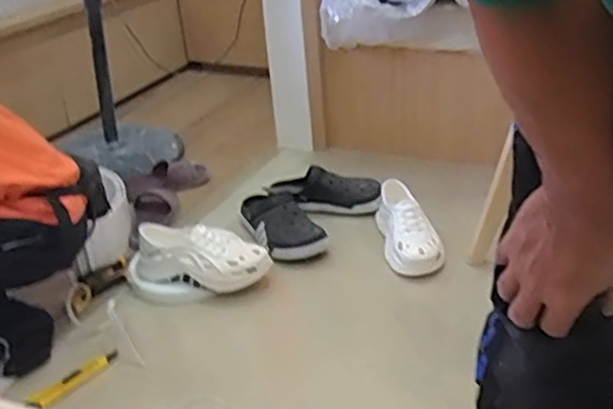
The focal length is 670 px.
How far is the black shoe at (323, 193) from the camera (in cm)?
151.3
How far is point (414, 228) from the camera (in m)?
1.320
